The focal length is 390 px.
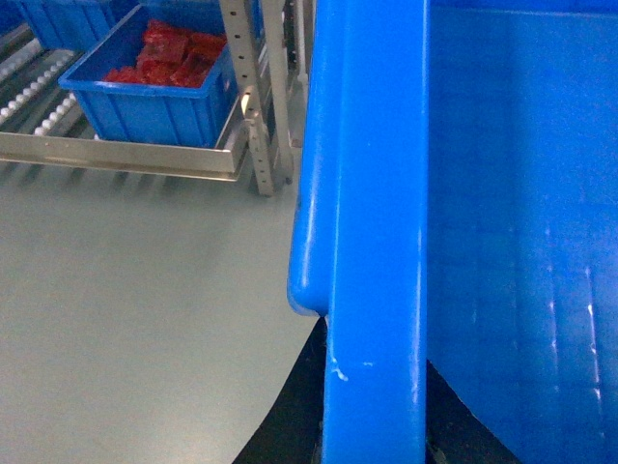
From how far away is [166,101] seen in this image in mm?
965

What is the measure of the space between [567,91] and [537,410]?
0.632ft

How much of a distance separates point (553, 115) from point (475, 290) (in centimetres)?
12.3

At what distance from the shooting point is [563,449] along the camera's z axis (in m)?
0.198

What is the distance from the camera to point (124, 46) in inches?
46.89

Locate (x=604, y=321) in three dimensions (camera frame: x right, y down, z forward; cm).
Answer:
(16.1, 4.5, 21.8)

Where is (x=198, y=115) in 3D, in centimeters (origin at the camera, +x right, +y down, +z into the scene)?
(-30.9, -32.5, 100.6)

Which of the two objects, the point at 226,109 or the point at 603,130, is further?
the point at 226,109

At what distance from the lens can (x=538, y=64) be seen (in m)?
0.249

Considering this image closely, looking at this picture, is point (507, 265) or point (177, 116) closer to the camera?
point (507, 265)

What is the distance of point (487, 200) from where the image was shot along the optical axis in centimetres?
22.8

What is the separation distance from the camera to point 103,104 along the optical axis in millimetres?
998

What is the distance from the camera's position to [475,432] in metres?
0.065

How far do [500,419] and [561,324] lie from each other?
0.204ft

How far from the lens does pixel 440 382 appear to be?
74mm

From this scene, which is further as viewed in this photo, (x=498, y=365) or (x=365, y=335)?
(x=498, y=365)

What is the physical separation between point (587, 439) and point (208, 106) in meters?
1.021

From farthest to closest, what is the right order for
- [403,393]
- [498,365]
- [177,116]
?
[177,116]
[498,365]
[403,393]

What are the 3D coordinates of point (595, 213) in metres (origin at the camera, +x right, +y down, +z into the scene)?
(0.164, -0.017, 0.229)

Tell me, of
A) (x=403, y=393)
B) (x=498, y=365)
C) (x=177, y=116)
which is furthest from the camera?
(x=177, y=116)

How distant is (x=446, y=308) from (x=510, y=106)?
133 mm

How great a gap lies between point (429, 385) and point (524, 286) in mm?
169

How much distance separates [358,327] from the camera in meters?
0.063
